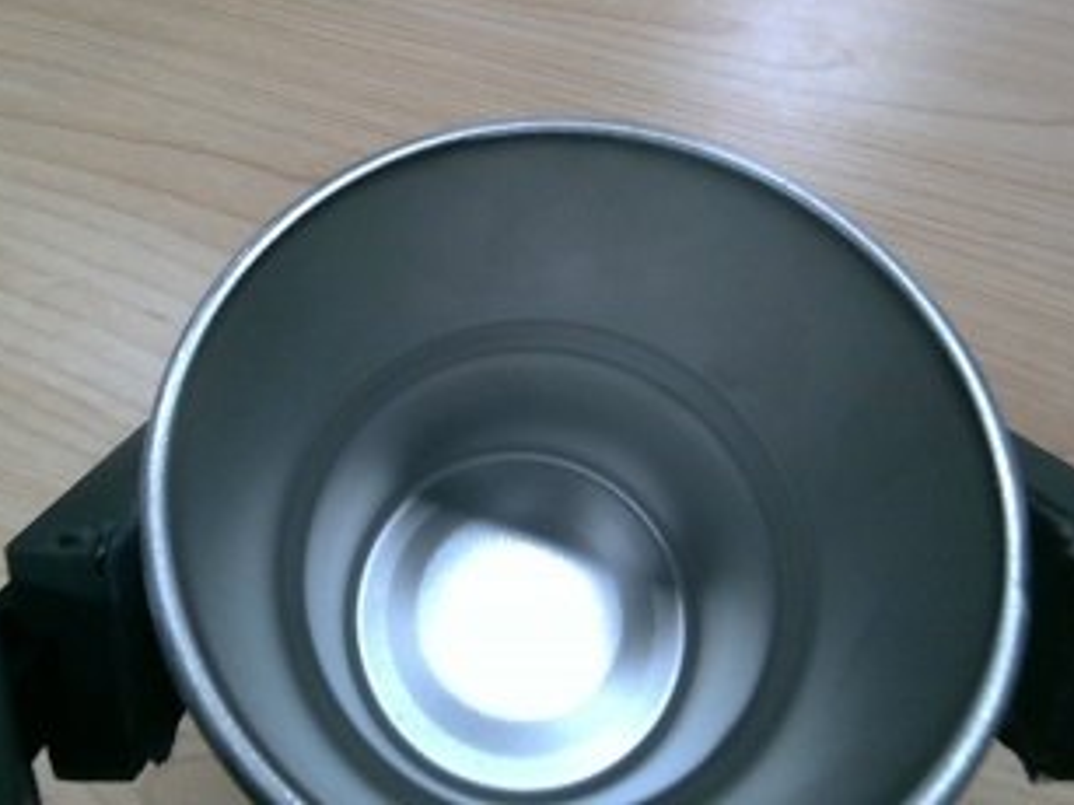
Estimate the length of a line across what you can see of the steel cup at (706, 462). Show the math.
Physical size ≈ 6.6 cm
Endpoints: (148, 462), (1009, 462)
Size in the image = 1009 − 148 = 861 px
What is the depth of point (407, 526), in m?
0.124
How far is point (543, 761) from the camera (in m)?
0.103
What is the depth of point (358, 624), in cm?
11.2
